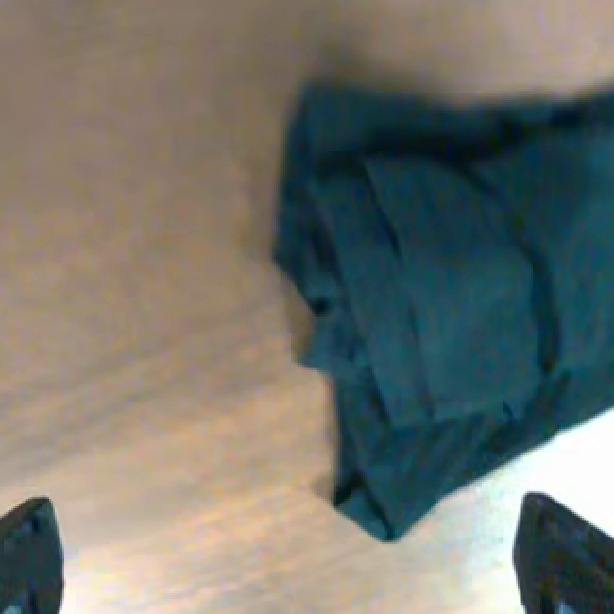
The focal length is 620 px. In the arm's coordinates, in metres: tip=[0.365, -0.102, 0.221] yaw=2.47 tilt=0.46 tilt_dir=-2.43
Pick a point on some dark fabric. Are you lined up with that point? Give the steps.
Dark fabric: at (541, 250)
Where the gripper would land: (251, 369)
Gap right in the image ~ 0.150 m
Gap up in the image ~ 0.064 m
Image right, in the arm's axes = (cos(yaw), sin(yaw)) = (cos(2.47), sin(2.47)) = (-0.783, 0.622)
Image up, in the arm's axes = (-sin(yaw), cos(yaw)) = (-0.622, -0.783)
Move = gap right * image right + gap up * image up = 0.150 * (-0.783, 0.622) + 0.064 * (-0.622, -0.783) = (-0.157, 0.043) m
Goal = tip + move = (0.365, -0.102) + (-0.157, 0.043) = (0.208, -0.059) m
Length of the move = sqrt((-0.157)**2 + 0.043**2) = 0.163 m
Lined up (within 0.02 m)? 0.163 >= 0.02, so no
